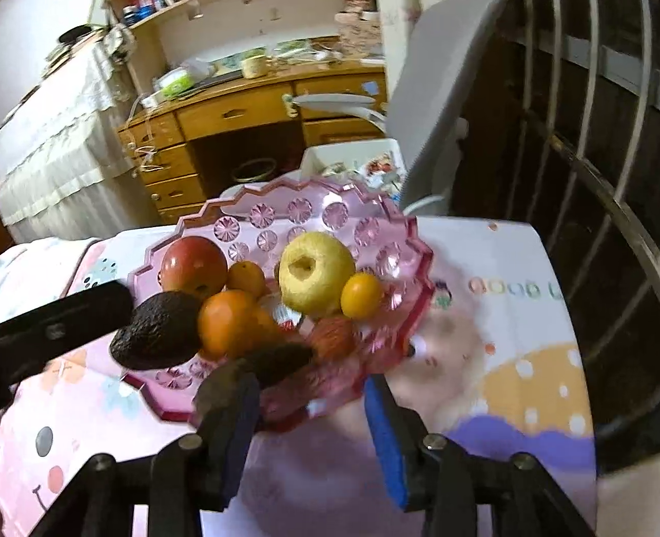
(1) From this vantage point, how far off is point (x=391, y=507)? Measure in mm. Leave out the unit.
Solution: 163
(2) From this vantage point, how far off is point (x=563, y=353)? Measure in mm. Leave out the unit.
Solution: 219
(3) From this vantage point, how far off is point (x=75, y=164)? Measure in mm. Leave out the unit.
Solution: 1079
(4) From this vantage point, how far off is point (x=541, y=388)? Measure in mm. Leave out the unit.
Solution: 202
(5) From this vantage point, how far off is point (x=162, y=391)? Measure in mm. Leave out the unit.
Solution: 183
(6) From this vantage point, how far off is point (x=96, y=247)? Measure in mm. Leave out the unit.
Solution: 701
